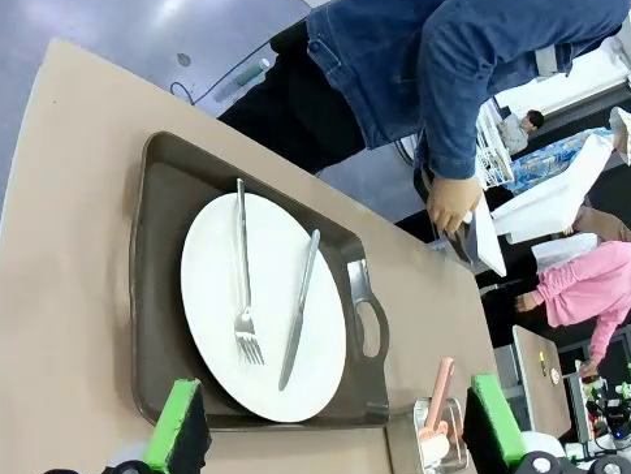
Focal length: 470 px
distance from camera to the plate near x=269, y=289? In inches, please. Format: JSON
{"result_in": 20.5}
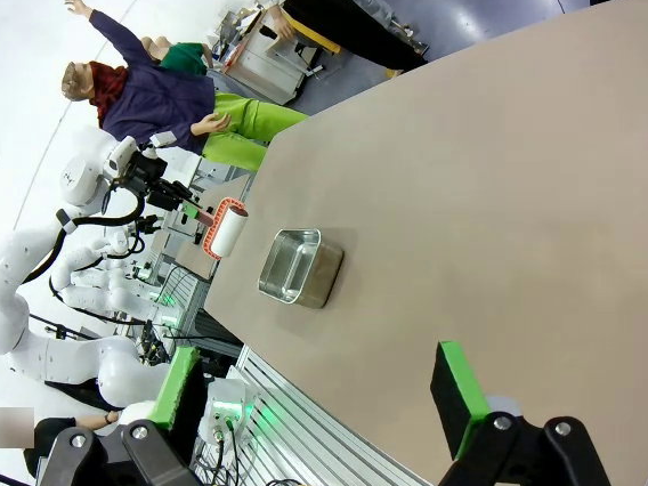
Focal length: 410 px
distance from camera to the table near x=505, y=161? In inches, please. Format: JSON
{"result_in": 18.1}
